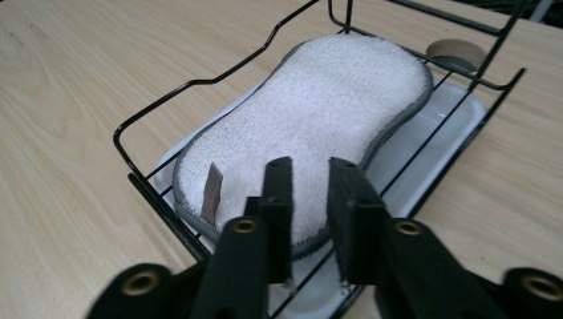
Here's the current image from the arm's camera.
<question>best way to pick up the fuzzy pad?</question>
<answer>Pinch it across its narrow middle and lift straight up, keeping the fingers clear of the wires.</answer>
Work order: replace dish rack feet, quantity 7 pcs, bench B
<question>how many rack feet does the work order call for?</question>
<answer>7 pcs</answer>
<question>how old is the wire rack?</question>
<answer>Can't tell the rack's age from a photo.</answer>
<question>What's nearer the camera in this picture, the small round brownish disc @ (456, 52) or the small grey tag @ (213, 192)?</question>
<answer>small grey tag</answer>
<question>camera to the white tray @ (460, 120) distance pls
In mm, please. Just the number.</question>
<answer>184</answer>
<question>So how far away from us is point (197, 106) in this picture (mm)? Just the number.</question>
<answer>244</answer>
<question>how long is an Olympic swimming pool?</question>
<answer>50 metres</answer>
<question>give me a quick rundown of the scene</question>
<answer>A white, fuzzy pad with grey edging and a small tag lies in a black wire rack, with a white tray underneath. It all sits on a light wood-look surface, and the dark gripper fingers reach in from the bottom of the frame.</answer>
